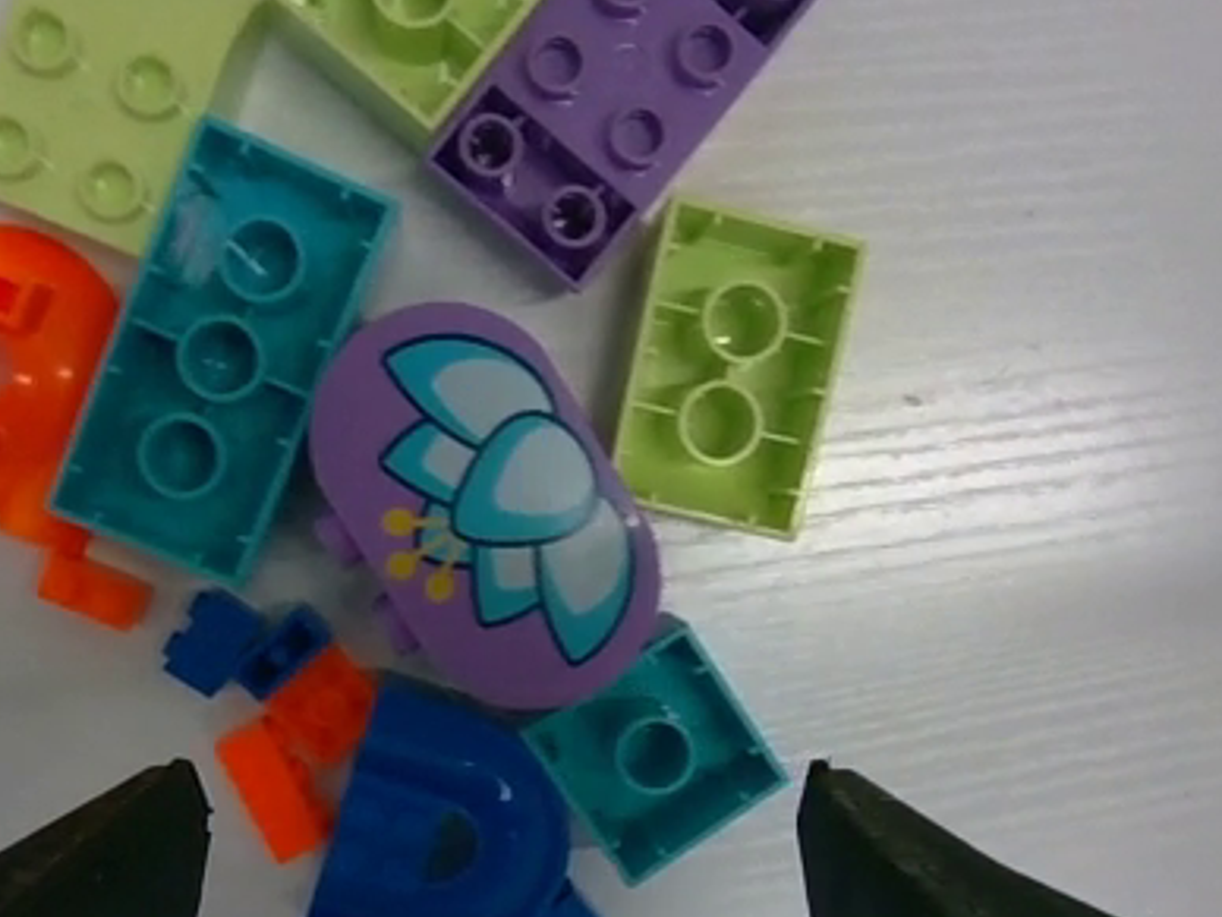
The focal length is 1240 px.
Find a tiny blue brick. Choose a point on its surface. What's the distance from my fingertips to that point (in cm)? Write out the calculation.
Where the fingertips would meet: pixel (497, 792), depth ≈ 14.9 cm
Tiny blue brick: pixel (656, 761), depth ≈ 20.2 cm
Ahead = object depth − fingertip depth = 20.2 − 14.9 = 5.3 cm
Right of the fingertips ≈ 2.4 cm
Down from the fingertips ≈ 0.1 cm
Total distance = √(ahead² + right² + down²) = √(5.3² + 2.4² + 0.1²) = 5.8 cm
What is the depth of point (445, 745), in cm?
20.1
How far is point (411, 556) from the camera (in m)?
0.182
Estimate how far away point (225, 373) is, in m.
0.191
